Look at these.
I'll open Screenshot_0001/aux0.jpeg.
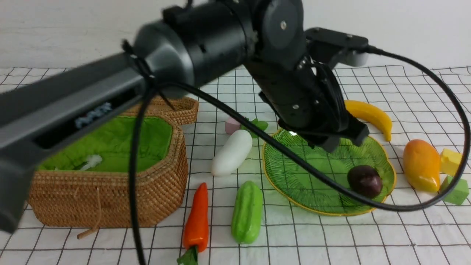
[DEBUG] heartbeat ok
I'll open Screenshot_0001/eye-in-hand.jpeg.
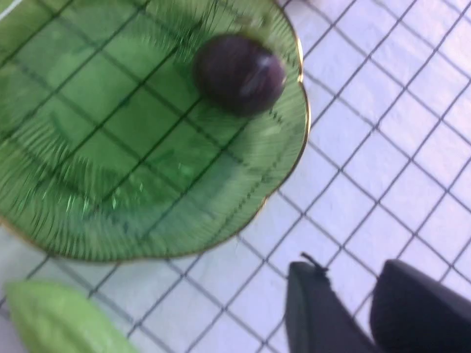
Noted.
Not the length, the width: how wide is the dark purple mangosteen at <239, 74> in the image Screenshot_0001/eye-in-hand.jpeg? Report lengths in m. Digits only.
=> 0.065
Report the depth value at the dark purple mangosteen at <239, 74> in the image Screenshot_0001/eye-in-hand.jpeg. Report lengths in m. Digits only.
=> 0.300
